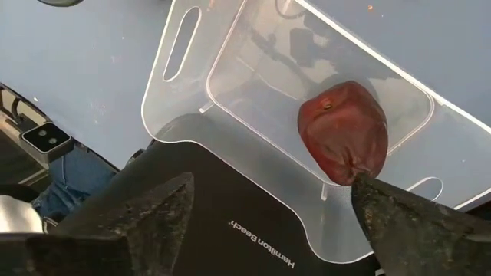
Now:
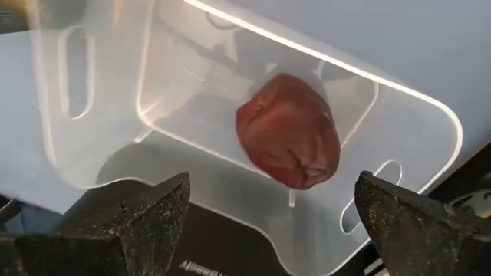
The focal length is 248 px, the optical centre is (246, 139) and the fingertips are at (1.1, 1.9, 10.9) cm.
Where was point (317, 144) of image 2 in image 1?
[371, 148]
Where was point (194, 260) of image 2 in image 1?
[239, 222]
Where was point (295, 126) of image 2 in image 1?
[356, 128]
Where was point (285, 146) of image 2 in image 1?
[343, 143]
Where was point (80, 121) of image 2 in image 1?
[168, 84]
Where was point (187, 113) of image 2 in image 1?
[242, 95]
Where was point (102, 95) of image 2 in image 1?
[187, 66]
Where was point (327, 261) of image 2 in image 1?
[350, 252]
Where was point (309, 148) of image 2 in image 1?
[363, 150]
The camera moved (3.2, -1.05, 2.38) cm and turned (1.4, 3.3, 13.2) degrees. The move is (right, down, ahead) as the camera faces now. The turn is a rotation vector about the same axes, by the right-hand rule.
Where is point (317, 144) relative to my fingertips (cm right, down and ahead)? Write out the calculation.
In image 1: (371, 148)
Lens distortion: small
With the camera's turn undone = (371, 148) rotated by (-1.4, -3.3, -13.2) degrees = (353, 127)
Parallax in x = 353 - 317 = 36 px
Pixels from centre = 353 - 246 = 107 px
Depth = (focal length * move right - pixels from centre * move ahead) / parallax = (248 * 3.2 - 107 * 2.38) / 36 = (793.6 - 254.66) / 36 = 538.94 / 36 = 15.0 cm
Right of the camera = (x - centre x) * depth / focal length = (317 - 246) * 15.0 / 248 = 4.3 cm
Down from the camera = (y - centre y) * depth / focal length = (144 - 139) * 15.0 / 248 = 0.3 cm
Offset = (right, down, depth) - fingertips = (4.3, 0.3, 15.0) - (1.1, 1.9, 10.9) = (3.2, -1.6, 4.1) cm
Would the fingertips close on that exact spot? no
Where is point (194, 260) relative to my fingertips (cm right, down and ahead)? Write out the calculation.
In image 1: (239, 222)
Lens distortion: small
With the camera's turn undone = (239, 222) rotated by (-1.4, -3.3, -13.2) degrees = (245, 230)
Parallax in x = 245 - 194 = 51 px
Pixels from centre = 245 - 246 = -1 px
Depth = (focal length * move right - pixels from centre * move ahead) / parallax = (248 * 3.2 - (-1) * 2.38) / 51 = (793.6 - (-2.38)) / 51 = 795.98 / 51 = 15.6 cm
Right of the camera = (x - centre x) * depth / focal length = (194 - 246) * 15.6 / 248 = -3.3 cm
Down from the camera = (y - centre y) * depth / focal length = (260 - 139) * 15.6 / 248 = 7.6 cm
Offset = (right, down, depth) - fingertips = (-3.3, 7.6, 15.6) - (1.1, 1.9, 10.9) = (-4.4, 5.7, 4.7) cm
Would the fingertips close on that exact spot? no
